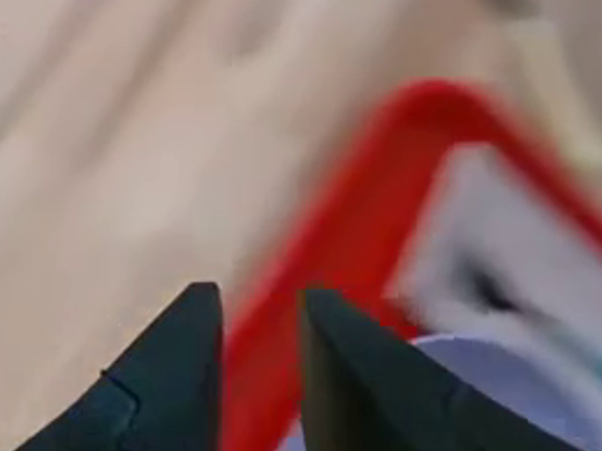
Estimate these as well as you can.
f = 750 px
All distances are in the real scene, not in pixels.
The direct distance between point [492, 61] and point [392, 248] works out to 0.160m.
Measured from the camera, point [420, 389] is 0.075m away.
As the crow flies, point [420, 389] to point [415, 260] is 0.383m.
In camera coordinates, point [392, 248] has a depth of 0.450m.
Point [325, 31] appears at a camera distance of 0.457m.
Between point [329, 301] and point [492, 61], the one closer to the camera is point [329, 301].
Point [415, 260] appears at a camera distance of 0.454m.
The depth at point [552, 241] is 0.507m.
